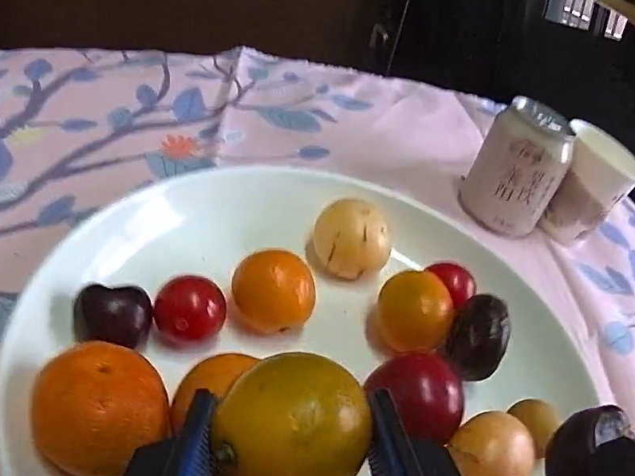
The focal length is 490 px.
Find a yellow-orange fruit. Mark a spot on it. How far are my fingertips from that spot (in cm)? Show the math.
Where the fingertips would meet: at (289, 410), depth ~ 13.1 cm
Yellow-orange fruit: at (293, 426), depth ~ 10.3 cm
Forward = object depth - fingertip depth = 10.3 - 13.1 = -2.8 cm
Right of the fingertips ~ 0.1 cm
Down from the fingertips ~ -0.4 cm
Straight-line distance = sqrt(forward**2 + right**2 + down**2) = sqrt((-2.8)**2 + 0.1**2 + (-0.4)**2) = 2.8 cm
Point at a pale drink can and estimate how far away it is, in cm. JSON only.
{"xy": [518, 178], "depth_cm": 30.7}
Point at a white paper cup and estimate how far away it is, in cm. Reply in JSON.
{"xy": [594, 194], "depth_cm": 31.0}
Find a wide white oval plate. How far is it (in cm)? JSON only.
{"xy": [42, 308], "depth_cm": 17.0}
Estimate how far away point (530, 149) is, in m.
0.293
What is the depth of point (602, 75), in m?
0.970
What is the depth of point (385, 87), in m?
0.471
